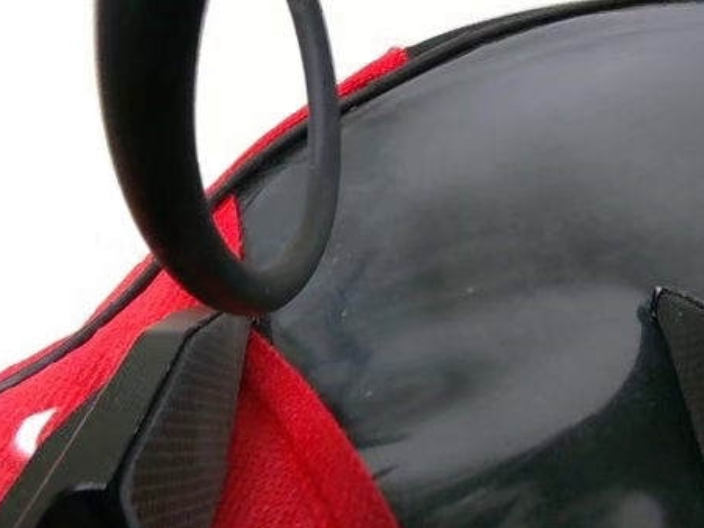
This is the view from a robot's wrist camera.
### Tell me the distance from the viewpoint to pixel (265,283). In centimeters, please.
Close to 7.1 cm.

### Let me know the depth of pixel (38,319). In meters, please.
Close to 0.126 m.

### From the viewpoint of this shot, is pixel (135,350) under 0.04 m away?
no

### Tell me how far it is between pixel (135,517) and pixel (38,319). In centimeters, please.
Looks like 7.6 cm.

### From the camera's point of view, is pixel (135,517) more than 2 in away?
yes

